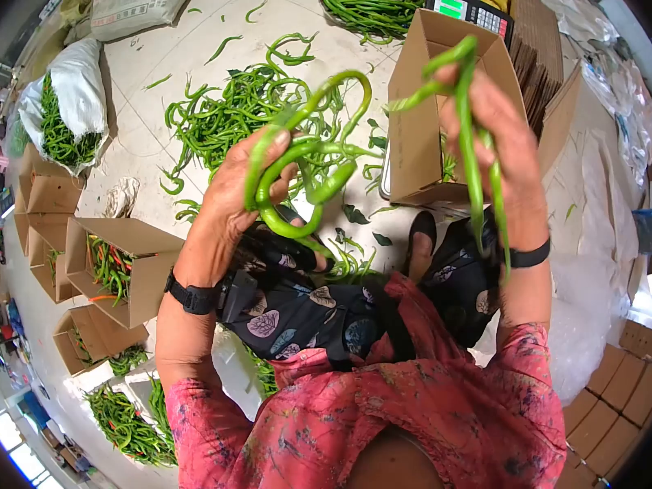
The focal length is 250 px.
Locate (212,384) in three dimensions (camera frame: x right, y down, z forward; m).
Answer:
(-0.144, 0.183, 0.264)

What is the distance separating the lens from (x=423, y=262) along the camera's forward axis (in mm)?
640

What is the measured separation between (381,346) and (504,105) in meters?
0.350

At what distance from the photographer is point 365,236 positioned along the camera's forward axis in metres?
0.739

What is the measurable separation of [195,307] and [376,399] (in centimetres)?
21.5

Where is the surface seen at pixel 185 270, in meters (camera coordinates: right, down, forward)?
(-0.154, 0.030, 0.244)

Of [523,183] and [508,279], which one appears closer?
[523,183]

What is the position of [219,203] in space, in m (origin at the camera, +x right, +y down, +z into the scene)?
(-0.104, -0.040, 0.228)

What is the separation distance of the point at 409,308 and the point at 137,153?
107.4 centimetres

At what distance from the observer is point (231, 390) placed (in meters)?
0.565

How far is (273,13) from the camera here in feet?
2.209

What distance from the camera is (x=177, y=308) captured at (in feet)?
0.809

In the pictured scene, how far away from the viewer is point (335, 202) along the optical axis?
0.725 m

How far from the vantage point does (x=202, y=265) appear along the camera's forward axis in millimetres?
247

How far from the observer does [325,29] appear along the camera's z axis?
0.676 metres

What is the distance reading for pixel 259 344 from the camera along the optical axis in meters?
0.400

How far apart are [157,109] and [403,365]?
44.73 inches

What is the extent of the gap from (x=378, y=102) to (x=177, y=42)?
0.971 meters

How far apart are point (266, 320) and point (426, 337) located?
25.9 centimetres
